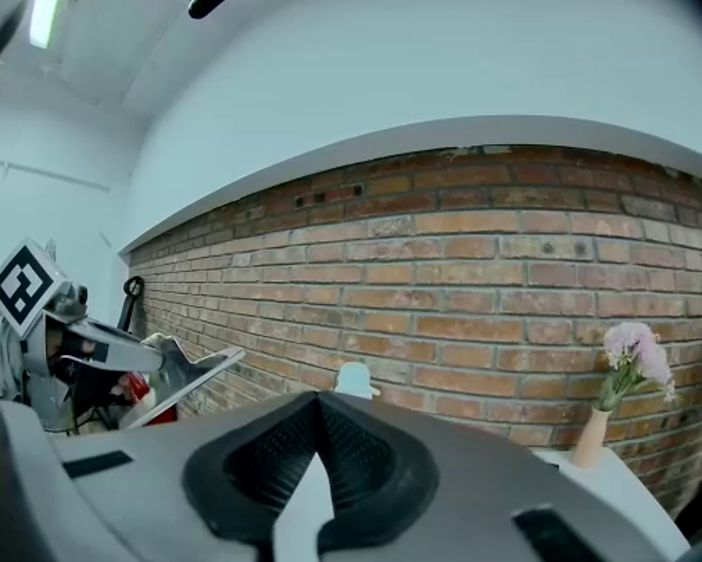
1. What depth does the camera see pixel (387,107) at?
365 millimetres
2. What depth does the camera see pixel (275,325) at?
613 millimetres
3. What depth does the camera see pixel (244,419) at?
70 millimetres
4. What depth does the camera see pixel (163,330) at?
974 millimetres
5. What depth does the camera see pixel (282,315) at?
607 millimetres
6. What depth does the camera see pixel (458,335) at?
424 millimetres
7. Depth reading at pixel (204,217)?
855 millimetres
